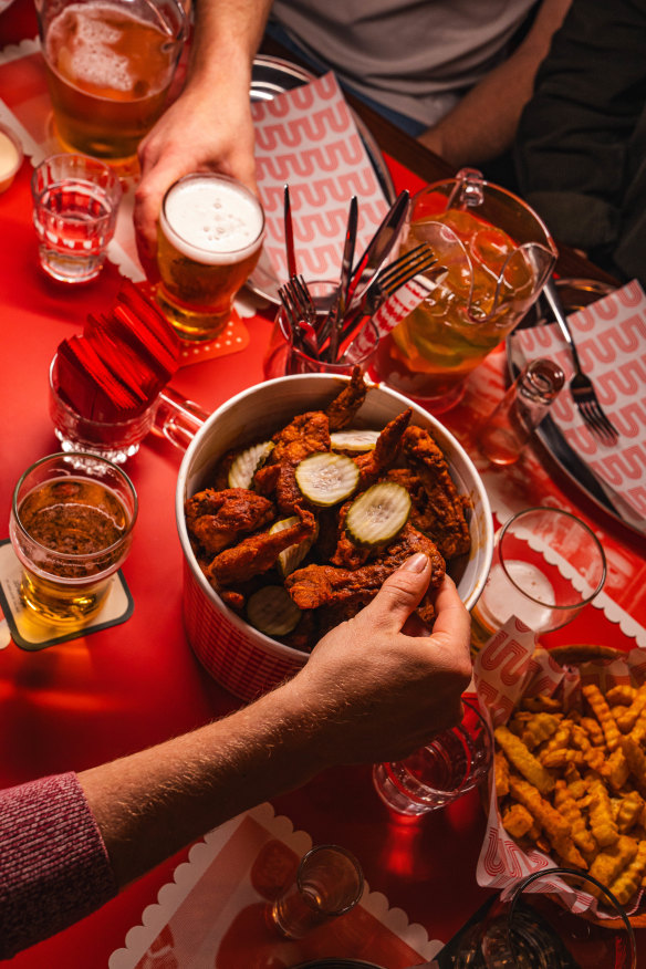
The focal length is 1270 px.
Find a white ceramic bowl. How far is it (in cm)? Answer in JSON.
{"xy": [258, 423], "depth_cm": 89.2}
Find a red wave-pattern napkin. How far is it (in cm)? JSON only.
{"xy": [313, 177], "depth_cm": 118.5}
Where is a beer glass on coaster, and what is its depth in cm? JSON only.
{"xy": [71, 535], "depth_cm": 88.6}
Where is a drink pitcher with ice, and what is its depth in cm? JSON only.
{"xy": [470, 288], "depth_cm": 102.1}
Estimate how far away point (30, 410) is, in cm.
98.1
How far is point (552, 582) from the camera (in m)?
1.033
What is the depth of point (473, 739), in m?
0.889
